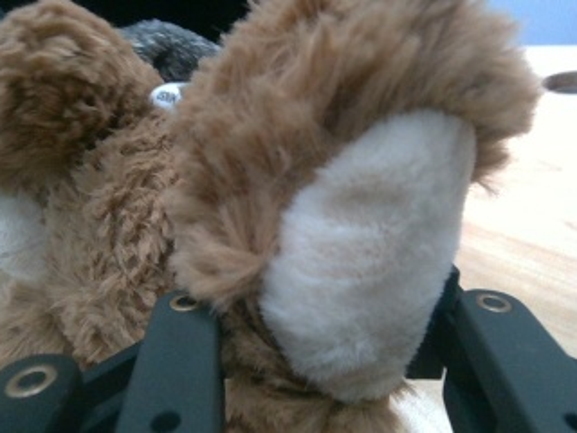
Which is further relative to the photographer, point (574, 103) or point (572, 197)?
point (574, 103)

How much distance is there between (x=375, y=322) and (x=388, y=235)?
17 millimetres

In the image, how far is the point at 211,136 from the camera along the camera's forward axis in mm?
76

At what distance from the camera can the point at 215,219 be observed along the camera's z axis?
0.078 m

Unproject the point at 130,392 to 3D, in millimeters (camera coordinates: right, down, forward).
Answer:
(-22, 25, 54)

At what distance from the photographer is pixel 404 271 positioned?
0.068 m

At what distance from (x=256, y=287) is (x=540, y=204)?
0.694 feet

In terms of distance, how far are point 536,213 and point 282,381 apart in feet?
0.659

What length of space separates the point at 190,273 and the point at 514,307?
6.2 cm

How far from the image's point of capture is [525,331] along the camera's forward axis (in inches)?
2.60

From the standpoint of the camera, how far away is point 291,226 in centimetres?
7.1

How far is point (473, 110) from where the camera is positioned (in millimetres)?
62

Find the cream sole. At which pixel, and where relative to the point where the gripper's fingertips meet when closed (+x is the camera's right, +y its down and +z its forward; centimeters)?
(365, 244), offset (0.6, -0.2, -4.6)

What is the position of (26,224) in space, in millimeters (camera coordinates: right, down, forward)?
(-95, 3, 139)

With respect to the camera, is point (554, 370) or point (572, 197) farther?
point (572, 197)

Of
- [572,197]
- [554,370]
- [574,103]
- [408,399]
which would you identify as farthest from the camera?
[574,103]

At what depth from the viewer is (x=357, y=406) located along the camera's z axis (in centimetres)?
7.8

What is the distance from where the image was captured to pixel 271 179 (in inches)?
2.83
